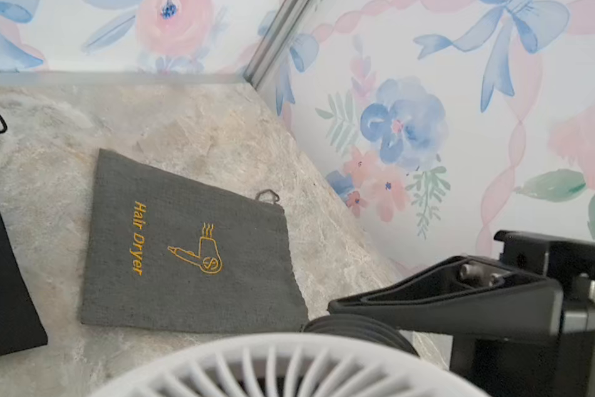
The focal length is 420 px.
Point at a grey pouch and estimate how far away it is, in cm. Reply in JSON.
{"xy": [188, 254], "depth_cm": 48.0}
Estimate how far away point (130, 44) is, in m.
0.591
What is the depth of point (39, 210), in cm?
40.4
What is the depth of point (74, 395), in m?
0.334
